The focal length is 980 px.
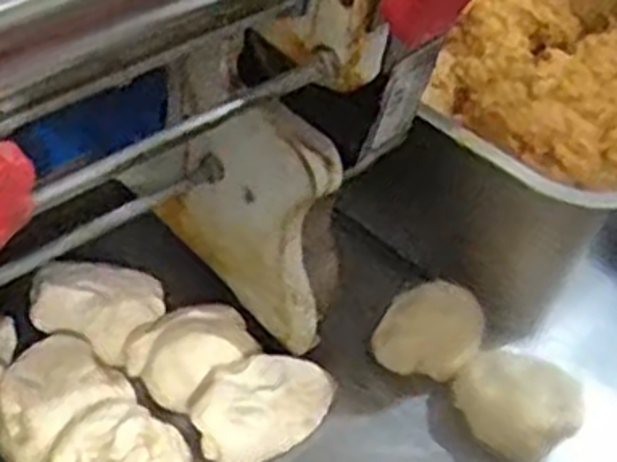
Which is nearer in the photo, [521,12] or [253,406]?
[253,406]

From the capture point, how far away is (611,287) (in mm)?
702

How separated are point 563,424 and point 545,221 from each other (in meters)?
0.144

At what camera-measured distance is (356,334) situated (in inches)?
28.08

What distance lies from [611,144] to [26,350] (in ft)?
1.265

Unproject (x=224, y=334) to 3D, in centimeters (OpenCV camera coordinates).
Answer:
(-5.3, 6.6, 62.1)

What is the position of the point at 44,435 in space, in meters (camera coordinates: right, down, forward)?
(-0.154, 0.120, 0.561)

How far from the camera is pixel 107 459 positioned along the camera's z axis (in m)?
0.540

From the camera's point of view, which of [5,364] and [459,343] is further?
[459,343]

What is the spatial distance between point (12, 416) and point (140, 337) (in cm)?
9.7

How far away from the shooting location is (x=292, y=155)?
533mm

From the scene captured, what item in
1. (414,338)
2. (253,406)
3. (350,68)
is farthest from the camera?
(414,338)

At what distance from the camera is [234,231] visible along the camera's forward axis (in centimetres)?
61.1

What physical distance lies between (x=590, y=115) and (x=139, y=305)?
30.8cm

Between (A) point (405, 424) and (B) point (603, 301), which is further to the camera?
(B) point (603, 301)

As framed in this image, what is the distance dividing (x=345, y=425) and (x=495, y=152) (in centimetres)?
19.0

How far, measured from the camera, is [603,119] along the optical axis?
0.644m

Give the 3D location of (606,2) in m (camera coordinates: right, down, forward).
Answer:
(0.223, -0.173, 0.780)

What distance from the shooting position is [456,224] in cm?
72.1

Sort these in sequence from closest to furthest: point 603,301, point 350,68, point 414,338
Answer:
point 350,68 → point 414,338 → point 603,301

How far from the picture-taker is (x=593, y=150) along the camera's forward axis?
62.9 cm

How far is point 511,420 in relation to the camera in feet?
2.041

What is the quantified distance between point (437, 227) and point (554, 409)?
0.168m
